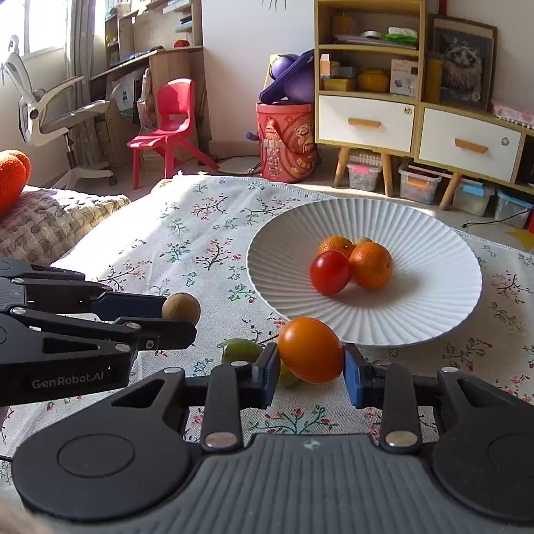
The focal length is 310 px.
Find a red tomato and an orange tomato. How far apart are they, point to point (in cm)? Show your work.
Red tomato: at (330, 272), depth ≈ 24.8 cm
Orange tomato: at (310, 349), depth ≈ 13.0 cm
Difference in the image plane ≈ 3.9 cm
Depth difference = 24.8 − 13.0 = 11.8 cm
Total distance = √(difference in the image plane² + depth difference²) = √(3.9² + 11.8²) = 12.4 cm
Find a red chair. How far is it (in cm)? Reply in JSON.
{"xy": [169, 123], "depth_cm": 128.2}
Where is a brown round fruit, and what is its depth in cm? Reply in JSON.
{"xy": [181, 307], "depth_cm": 17.2}
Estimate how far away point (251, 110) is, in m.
1.398
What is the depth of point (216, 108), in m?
1.460
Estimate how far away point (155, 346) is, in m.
0.141
